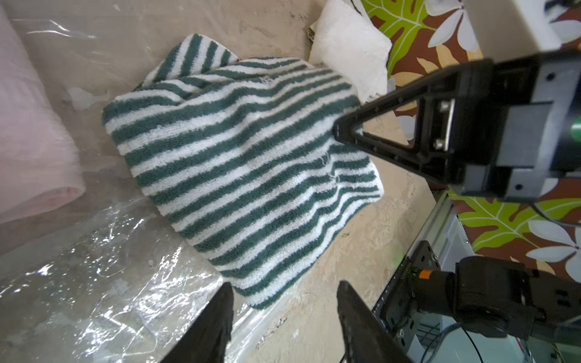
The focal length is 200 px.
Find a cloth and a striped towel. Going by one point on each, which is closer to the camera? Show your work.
Cloth: pixel (352, 47), depth ≈ 37.7 cm
Striped towel: pixel (243, 169), depth ≈ 16.4 cm
Compare the depths: 16.4 < 37.7
Closer: striped towel
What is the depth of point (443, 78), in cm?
11.4
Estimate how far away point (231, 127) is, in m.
0.17
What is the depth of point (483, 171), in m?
0.11
